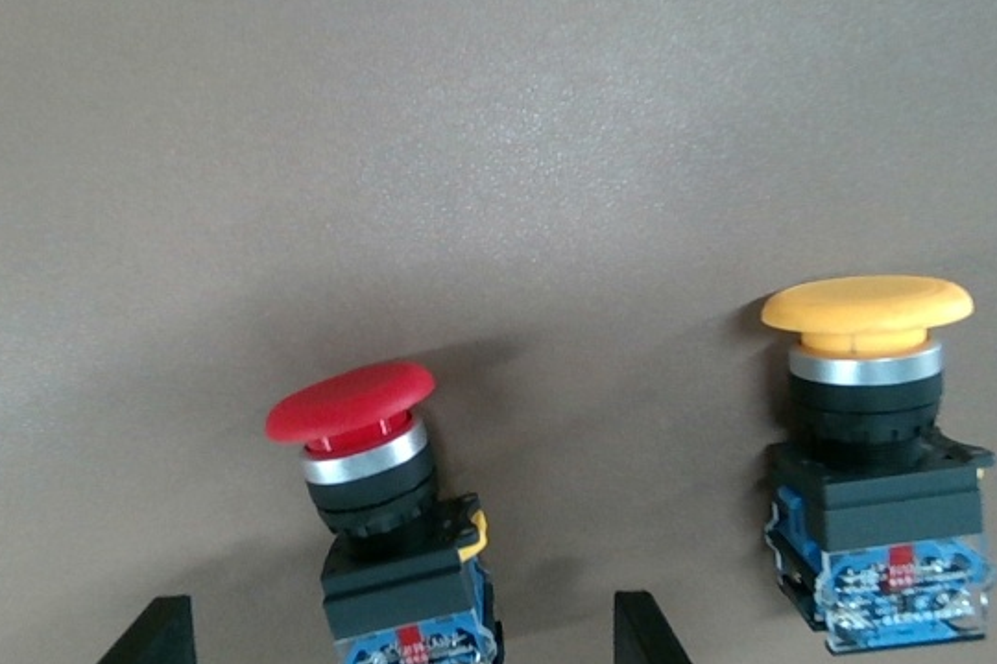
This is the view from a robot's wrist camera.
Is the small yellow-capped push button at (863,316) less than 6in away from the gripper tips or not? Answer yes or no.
Yes
